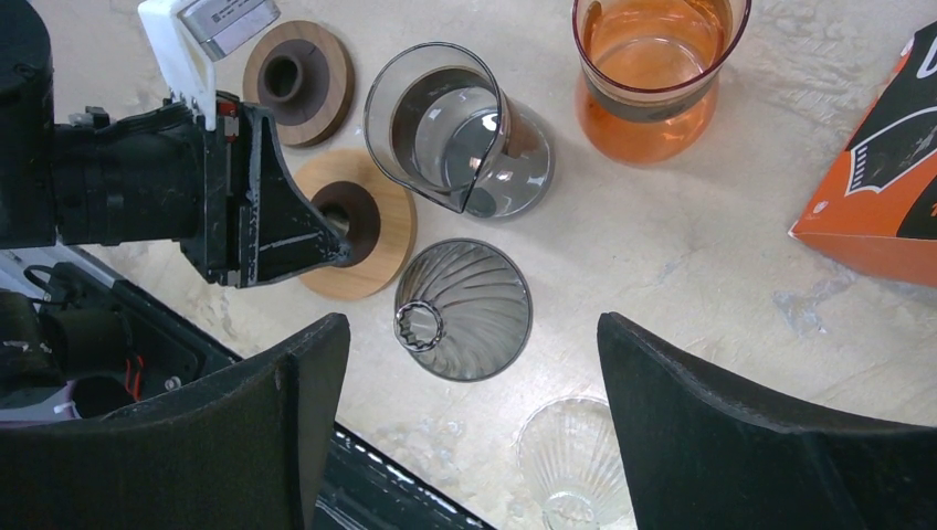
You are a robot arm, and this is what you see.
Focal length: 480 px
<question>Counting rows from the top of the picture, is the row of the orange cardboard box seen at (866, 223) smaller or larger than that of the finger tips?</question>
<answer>smaller</answer>
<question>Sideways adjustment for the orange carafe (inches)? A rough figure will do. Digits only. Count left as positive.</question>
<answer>-5</answer>
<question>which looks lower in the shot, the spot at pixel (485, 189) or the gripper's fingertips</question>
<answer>the gripper's fingertips</answer>
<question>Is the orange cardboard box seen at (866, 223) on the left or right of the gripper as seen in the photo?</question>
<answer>right</answer>
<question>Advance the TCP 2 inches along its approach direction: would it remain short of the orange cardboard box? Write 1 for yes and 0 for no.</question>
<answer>1</answer>
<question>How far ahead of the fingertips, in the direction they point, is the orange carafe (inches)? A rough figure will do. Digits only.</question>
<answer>9</answer>
